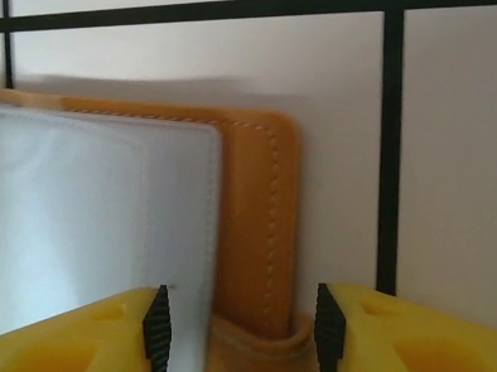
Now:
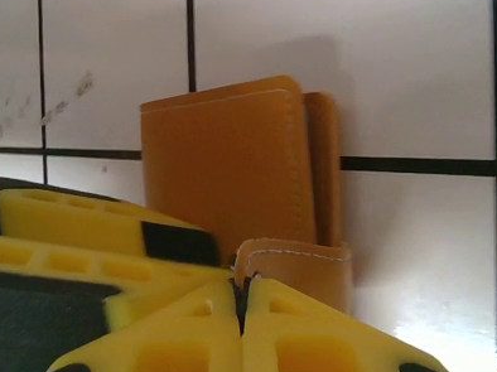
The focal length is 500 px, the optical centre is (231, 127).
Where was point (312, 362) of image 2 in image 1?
on the gripper
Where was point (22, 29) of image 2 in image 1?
out of view
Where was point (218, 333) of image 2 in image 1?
on the gripper
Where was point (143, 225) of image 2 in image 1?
moved
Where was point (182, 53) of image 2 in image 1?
out of view
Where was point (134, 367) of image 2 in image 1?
on the gripper
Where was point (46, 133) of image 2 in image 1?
out of view
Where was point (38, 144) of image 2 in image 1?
out of view
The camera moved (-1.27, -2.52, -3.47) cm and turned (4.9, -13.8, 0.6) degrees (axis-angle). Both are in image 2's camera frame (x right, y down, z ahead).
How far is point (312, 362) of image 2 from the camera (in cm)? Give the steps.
Match in image 1: it moves with the camera, so can't triangulate
Depth by eye: about 7.2 cm
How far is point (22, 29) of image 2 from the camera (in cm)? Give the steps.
Match in image 1: out of view, so can't triangulate
Depth by eye: about 25.2 cm
